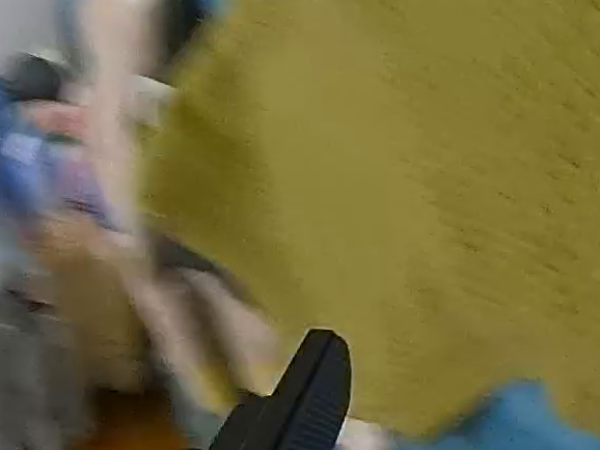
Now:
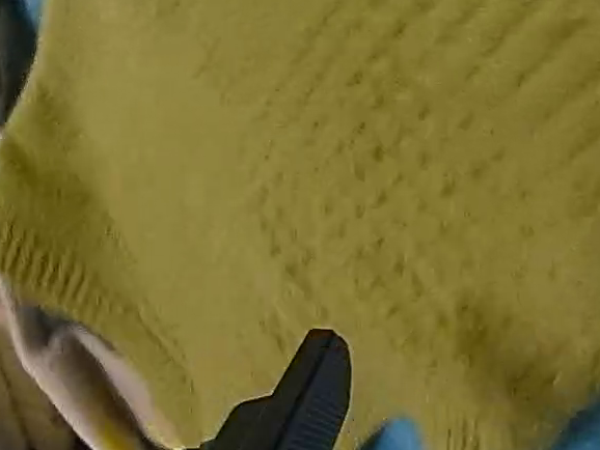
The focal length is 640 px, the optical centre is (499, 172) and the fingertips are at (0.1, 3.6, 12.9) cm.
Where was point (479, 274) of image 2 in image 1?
out of view
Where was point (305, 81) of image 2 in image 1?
[511, 95]
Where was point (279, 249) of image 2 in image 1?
[453, 227]
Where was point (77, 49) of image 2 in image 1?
[272, 32]
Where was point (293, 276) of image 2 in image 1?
[462, 251]
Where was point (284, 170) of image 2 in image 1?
[474, 164]
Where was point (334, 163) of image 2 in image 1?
[525, 164]
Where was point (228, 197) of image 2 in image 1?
[410, 179]
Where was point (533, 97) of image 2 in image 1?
out of view
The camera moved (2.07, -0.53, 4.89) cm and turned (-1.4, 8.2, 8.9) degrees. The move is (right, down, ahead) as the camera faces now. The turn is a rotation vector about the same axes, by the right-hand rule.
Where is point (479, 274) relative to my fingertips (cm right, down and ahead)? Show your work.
Same point in image 1: out of view, so can't triangulate
Estimated depth ≈ 14.0 cm
Right of the camera = (x - centre x) × depth / focal length = (479 - 499) × 14.0 / 640 = -0.4 cm
Down from the camera = (y - centre y) × depth / focal length = (274 - 172) × 14.0 / 640 = 2.2 cm
From the fingertips = (right, down, depth) - fingertips = (-0.4, 2.2, 14.0) - (0.1, 3.6, 12.9) = (-0.5, -1.4, 1.1) cm
Between the fingers? maybe
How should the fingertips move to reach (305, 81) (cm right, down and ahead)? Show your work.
Same point in image 1: (511, 95)
Lens distortion: too large to triangulate
Estimated depth ≈ 15.5 cm
Right of the camera ≈ -4.9 cm
Down from the camera ≈ -2.3 cm
From the fingertips = (right, down, depth) - fingertips = (-4.9, -2.3, 15.5) - (0.1, 3.6, 12.9) = (-5.0, -5.9, 2.6) cm
Between the fingers? no
